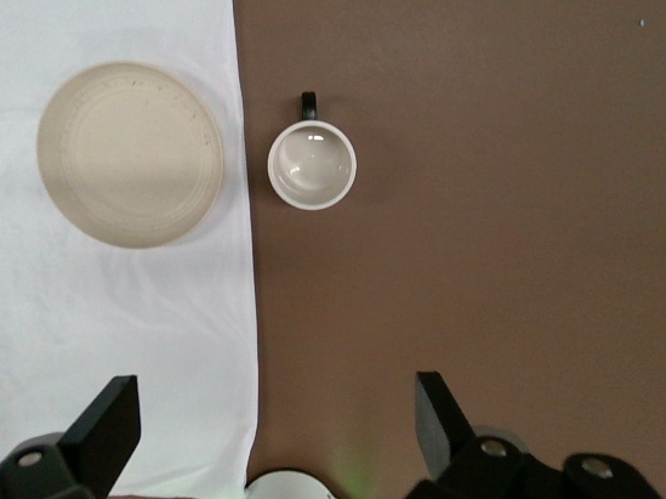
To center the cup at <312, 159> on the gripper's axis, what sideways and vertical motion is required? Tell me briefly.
Move 1.9 centimeters to the right and 7.4 centimeters up.

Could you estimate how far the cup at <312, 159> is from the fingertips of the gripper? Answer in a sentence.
Measured from the fingertips, the cup at <312, 159> is 43.0 centimeters away.

